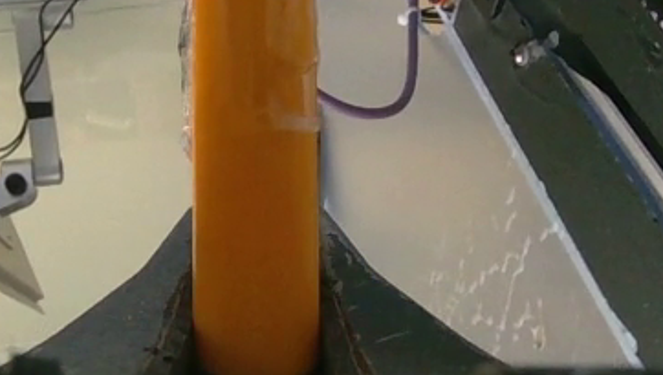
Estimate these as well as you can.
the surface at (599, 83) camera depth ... 0.36 m
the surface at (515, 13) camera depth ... 0.42 m
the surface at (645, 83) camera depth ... 0.33 m
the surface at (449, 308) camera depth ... 0.56 m
